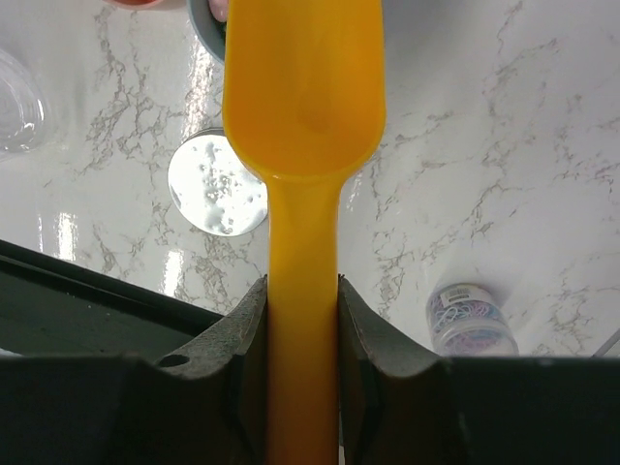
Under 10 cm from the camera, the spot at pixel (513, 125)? no
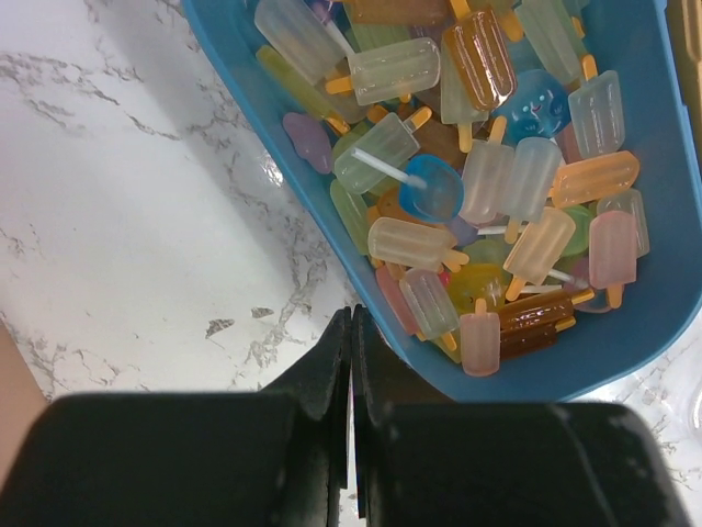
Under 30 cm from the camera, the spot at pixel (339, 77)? yes
